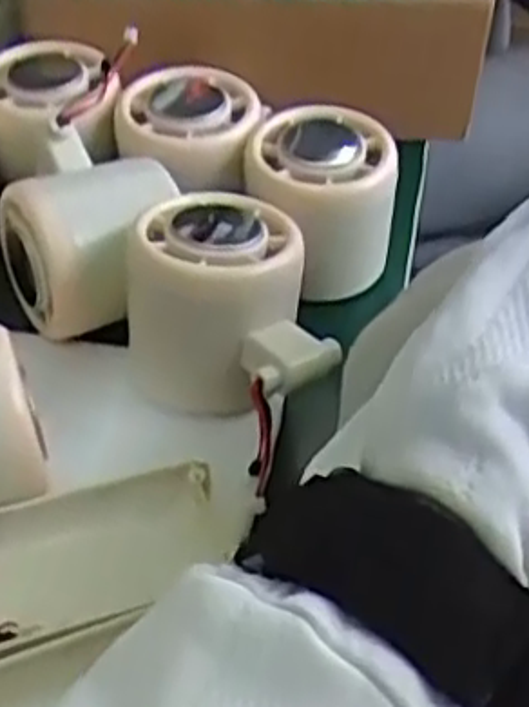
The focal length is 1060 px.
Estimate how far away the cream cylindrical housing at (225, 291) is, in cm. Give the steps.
Edges: (214, 191), (214, 416)
Physical size ≈ 7.4 cm
Size in the image = 416 - 191 = 225 px
Distance from the camera = focal length × physical size / size in the image = 1060 × 7.4 / 225 = 34.9 cm
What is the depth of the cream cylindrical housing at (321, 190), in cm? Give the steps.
Edges: (321, 104), (321, 302)
Physical size ≈ 7.5 cm
Size in the image = 302 - 104 = 198 px
Distance from the camera = focal length × physical size / size in the image = 1060 × 7.5 / 198 = 40.2 cm
